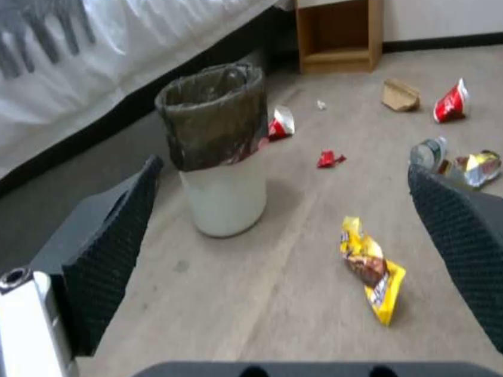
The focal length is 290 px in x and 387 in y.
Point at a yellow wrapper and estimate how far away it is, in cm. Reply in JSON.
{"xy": [359, 248], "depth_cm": 56.2}
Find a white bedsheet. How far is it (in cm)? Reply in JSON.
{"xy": [156, 14], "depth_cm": 83.1}
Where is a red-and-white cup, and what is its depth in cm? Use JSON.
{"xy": [451, 108], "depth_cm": 90.4}
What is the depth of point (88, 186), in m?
0.809
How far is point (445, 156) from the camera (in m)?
0.777
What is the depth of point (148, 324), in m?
0.545
